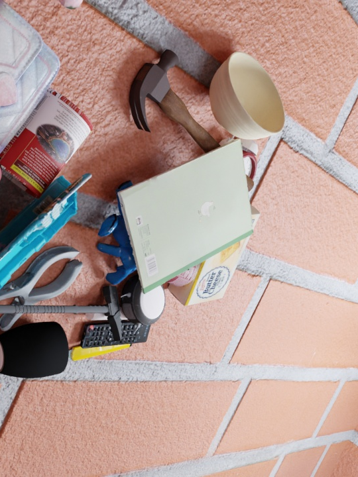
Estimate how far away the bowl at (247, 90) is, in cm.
101.6
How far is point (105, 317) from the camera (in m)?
1.075
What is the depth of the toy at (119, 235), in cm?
98.8
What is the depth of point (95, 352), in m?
1.095
